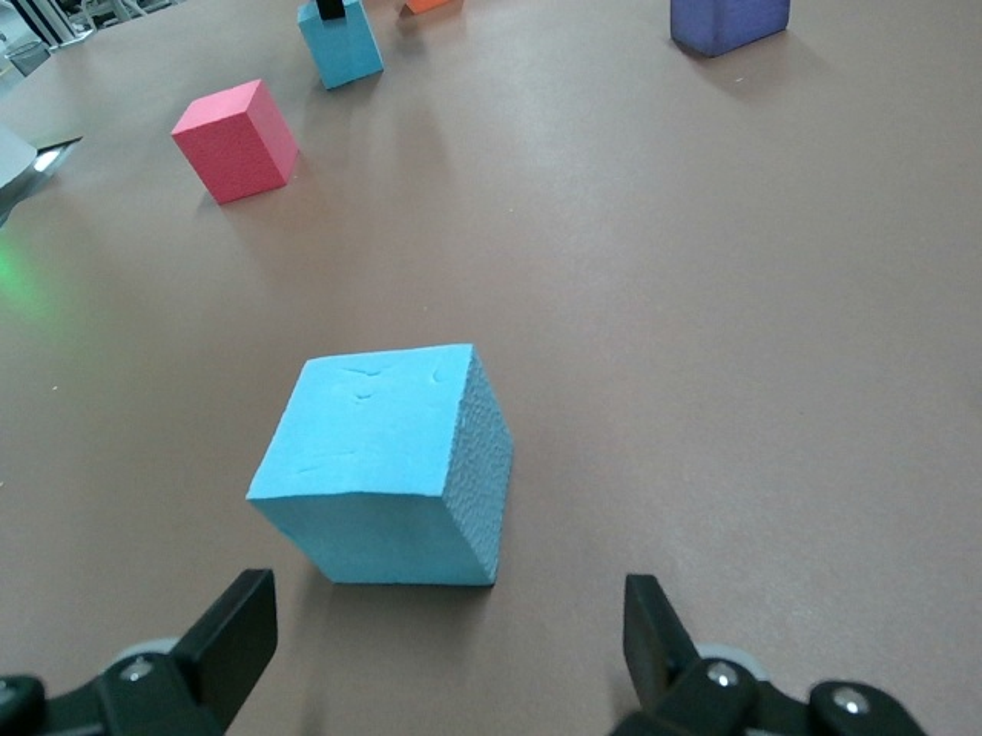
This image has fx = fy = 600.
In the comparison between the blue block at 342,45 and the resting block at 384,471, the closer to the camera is the resting block.
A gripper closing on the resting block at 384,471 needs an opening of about 8.7cm.
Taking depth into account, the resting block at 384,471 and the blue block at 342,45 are 50.0cm apart.
